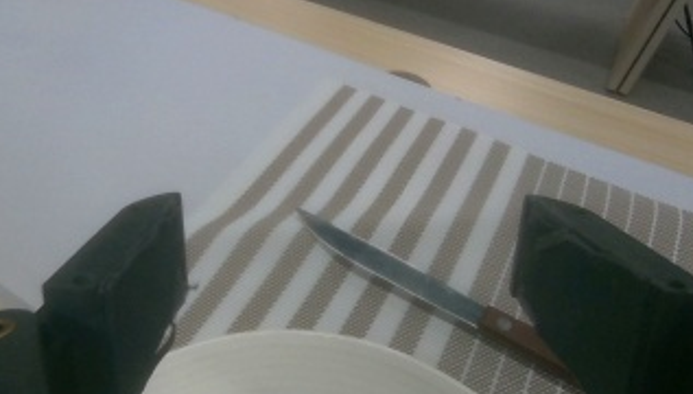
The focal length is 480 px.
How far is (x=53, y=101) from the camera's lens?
0.315 meters

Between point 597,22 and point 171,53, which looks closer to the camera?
point 171,53

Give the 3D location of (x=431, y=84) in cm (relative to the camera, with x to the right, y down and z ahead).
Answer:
(6.7, -9.0, 38.4)

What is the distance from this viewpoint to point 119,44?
36.6 cm

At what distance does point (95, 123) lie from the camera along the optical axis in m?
0.305

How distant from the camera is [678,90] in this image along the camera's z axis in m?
1.667

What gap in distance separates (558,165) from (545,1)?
1.946m

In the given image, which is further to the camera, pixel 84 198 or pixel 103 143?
pixel 103 143

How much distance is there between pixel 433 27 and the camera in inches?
69.47

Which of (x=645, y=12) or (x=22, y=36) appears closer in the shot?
(x=22, y=36)

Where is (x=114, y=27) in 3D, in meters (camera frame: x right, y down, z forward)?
(-0.196, -0.143, 0.382)

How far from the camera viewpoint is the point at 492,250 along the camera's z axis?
0.872 feet

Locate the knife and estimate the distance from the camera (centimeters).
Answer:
[412, 281], 24.8 centimeters

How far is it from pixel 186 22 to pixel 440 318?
0.318m

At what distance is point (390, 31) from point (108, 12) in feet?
0.831

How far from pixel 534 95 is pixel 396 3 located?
1622mm

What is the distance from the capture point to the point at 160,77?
34.2cm

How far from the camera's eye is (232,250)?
9.77 inches
